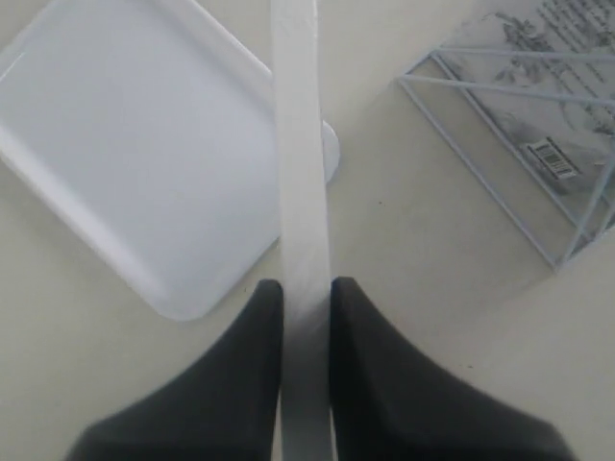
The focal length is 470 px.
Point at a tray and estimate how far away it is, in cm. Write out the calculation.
Location: (135, 144)
Endpoints: (36, 18), (269, 245)
Size in the image = √((269 − 36)² + (245 − 18)²) = 325 px
True size ≈ 27.4 cm
Depth = focal length × true size ÷ size in the image = 470 × 27.4 ÷ 325 = 39.6 cm
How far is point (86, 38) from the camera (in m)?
0.40
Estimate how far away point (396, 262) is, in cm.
37.4
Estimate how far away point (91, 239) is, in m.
0.38
